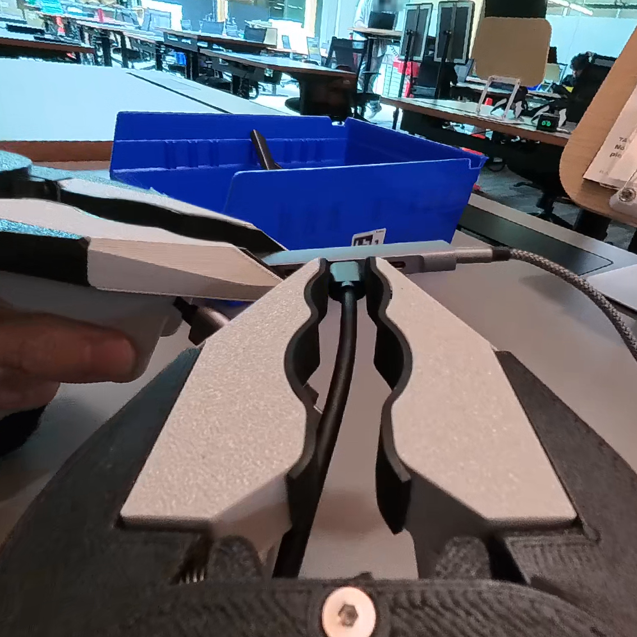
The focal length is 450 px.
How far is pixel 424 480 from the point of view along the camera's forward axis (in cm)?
6.8

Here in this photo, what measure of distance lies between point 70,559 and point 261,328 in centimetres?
5.2

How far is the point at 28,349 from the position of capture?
0.149 m

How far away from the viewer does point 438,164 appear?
1.265ft

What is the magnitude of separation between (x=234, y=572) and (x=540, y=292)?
42.9 centimetres

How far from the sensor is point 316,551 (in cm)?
18.6

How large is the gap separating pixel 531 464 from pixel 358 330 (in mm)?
263

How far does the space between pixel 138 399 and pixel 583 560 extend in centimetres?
7.4

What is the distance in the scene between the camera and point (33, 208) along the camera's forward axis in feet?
0.491

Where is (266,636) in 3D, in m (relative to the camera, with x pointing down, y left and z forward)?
(0.034, 0.005, 0.050)

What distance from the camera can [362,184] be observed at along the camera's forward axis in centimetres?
34.4

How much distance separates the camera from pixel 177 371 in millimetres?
91

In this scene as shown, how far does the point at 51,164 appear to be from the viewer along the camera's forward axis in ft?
1.983

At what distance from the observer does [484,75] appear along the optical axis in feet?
6.172

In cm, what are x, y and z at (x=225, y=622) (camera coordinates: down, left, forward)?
(3.3, 1.0, 5.1)

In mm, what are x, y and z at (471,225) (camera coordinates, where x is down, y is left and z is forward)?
(-121, -199, 568)
